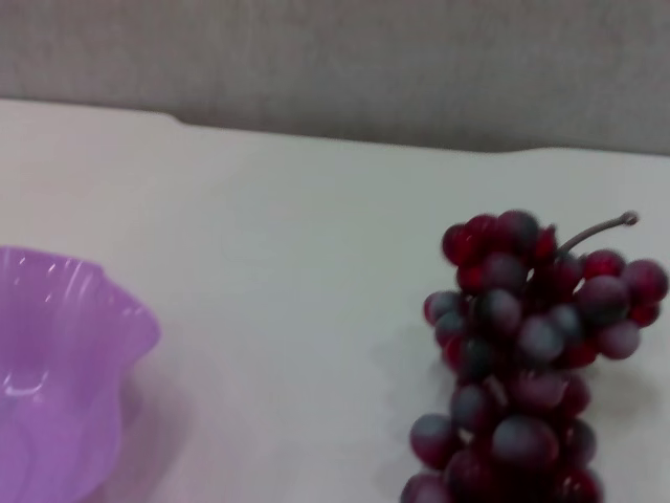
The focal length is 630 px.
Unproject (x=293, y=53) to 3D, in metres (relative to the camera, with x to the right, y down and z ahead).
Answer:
(-0.044, -0.183, 0.584)

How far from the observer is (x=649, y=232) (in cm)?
40.1

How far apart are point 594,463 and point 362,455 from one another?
3.63 inches

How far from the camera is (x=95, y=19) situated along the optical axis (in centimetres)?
67.2

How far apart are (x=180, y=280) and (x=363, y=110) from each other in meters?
0.267

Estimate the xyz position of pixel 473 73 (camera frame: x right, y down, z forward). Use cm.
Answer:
(10.8, -14.6, 52.0)

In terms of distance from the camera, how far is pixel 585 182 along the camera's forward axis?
0.466m

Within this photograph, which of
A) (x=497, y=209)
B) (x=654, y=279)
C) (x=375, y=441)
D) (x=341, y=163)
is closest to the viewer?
(x=654, y=279)

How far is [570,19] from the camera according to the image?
467 mm

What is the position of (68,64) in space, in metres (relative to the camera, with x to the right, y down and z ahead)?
(-0.311, -0.215, 0.729)

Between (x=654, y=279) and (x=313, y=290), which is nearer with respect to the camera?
(x=654, y=279)

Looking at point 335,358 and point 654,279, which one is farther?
point 335,358

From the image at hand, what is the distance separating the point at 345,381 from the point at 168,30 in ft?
1.538

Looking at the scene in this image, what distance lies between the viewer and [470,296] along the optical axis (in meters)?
0.264

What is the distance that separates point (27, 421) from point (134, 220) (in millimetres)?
201

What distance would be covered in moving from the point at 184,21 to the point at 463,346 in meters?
0.504

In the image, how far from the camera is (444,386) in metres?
0.297

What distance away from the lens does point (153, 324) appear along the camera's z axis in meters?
0.275

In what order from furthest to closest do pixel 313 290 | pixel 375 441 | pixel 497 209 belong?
pixel 497 209 > pixel 313 290 > pixel 375 441

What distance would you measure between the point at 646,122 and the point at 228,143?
35.6 cm

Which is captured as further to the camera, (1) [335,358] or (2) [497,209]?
(2) [497,209]

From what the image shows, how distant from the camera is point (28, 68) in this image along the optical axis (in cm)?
76.5

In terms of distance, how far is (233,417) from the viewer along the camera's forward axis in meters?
0.292
